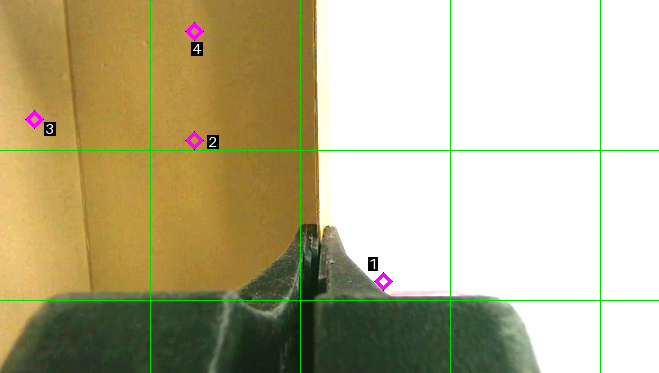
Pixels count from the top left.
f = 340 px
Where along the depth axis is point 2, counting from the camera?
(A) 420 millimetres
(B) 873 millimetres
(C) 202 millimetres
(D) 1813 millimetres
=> (C)
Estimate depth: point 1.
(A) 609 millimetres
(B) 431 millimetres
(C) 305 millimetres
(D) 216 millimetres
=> (A)
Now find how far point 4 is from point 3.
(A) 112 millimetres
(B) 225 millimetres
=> (A)
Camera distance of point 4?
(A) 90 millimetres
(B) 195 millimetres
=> (B)
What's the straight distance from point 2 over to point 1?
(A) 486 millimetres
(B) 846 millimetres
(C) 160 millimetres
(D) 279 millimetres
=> (A)
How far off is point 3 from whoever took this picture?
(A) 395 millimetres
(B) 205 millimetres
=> (B)
